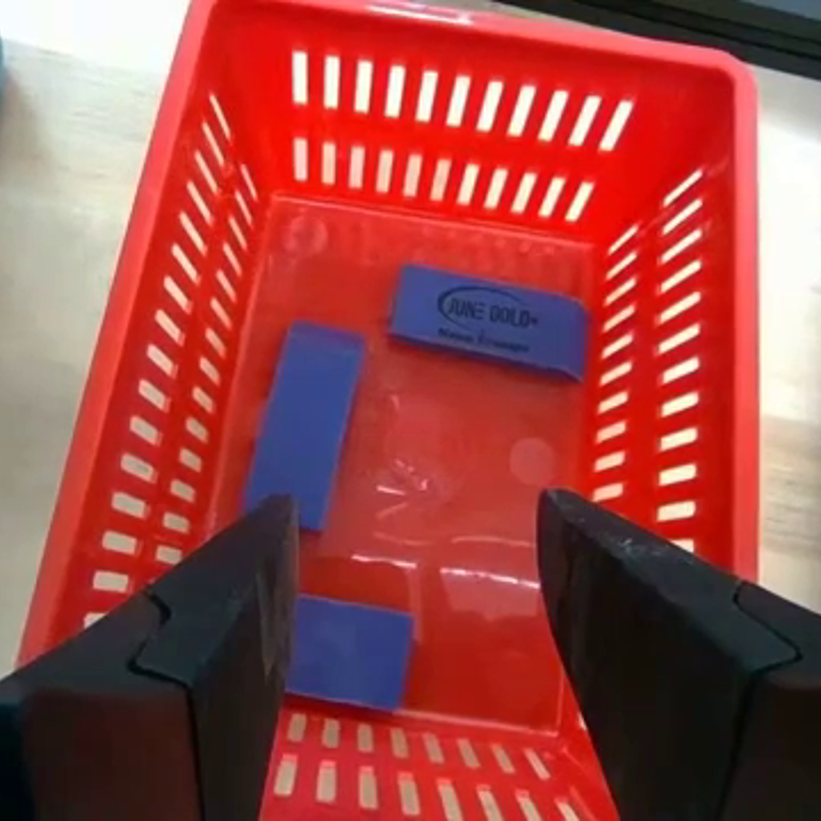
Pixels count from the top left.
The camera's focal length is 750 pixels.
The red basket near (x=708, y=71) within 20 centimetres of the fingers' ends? yes
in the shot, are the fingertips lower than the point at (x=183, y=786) no
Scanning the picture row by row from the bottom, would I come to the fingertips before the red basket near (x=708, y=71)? yes
